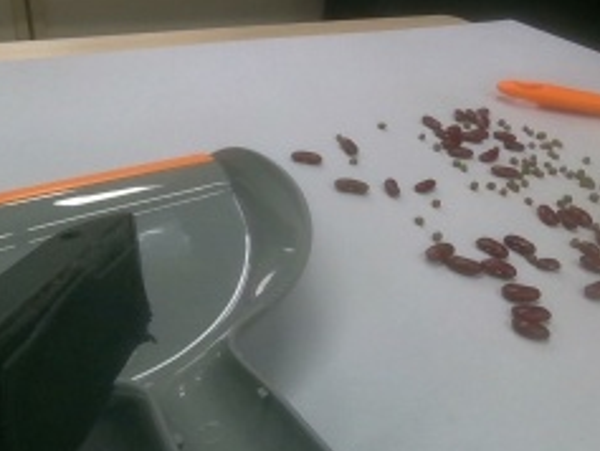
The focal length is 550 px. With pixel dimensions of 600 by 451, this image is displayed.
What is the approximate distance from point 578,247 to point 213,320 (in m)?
0.183

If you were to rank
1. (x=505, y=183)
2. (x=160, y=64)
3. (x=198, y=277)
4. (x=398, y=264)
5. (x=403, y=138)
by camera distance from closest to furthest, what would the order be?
1. (x=198, y=277)
2. (x=398, y=264)
3. (x=505, y=183)
4. (x=403, y=138)
5. (x=160, y=64)

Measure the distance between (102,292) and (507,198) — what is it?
265mm

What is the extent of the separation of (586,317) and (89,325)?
0.697ft

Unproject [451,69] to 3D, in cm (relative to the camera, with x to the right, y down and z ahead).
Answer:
(13.7, -14.1, 48.0)

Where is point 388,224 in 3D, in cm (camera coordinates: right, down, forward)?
(4.4, -0.1, 26.8)

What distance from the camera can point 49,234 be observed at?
231mm

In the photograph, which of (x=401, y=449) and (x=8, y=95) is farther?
(x=8, y=95)

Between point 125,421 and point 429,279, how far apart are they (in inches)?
5.17

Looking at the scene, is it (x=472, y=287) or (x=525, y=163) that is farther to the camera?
(x=525, y=163)

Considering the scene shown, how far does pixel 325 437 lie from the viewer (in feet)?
0.559

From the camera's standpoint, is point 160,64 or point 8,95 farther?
point 160,64

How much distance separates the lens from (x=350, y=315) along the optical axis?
21.4 cm

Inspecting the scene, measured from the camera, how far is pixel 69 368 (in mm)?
71

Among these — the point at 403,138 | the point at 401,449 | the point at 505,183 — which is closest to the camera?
the point at 401,449

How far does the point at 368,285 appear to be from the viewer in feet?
0.752

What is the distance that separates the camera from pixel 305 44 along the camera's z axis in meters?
0.486

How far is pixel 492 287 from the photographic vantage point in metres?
0.236

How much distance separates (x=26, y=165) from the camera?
0.278 metres

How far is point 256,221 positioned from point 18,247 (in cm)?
9.6

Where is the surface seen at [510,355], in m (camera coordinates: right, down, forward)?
(0.079, 0.049, 0.204)

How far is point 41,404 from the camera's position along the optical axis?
0.066 meters

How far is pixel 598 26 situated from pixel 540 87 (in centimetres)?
69.1
